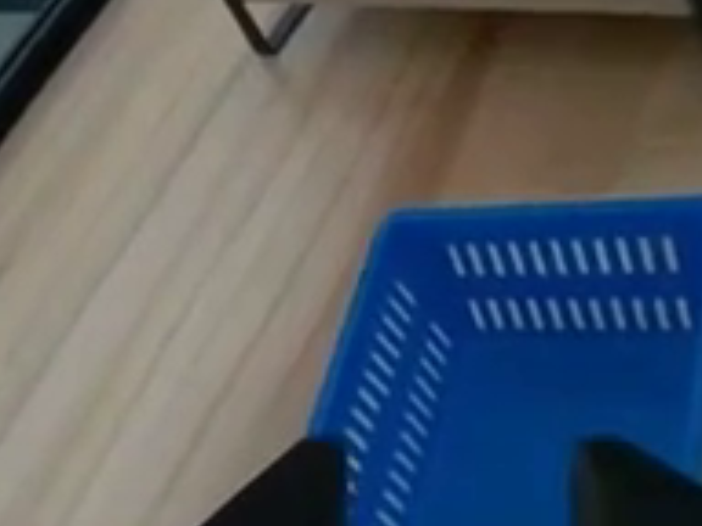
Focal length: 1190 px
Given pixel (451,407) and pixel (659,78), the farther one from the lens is pixel (659,78).
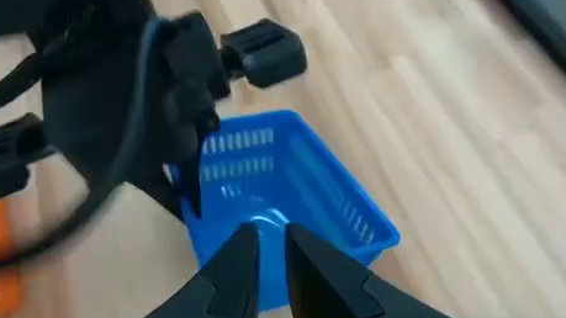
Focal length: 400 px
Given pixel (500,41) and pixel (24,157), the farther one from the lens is pixel (500,41).
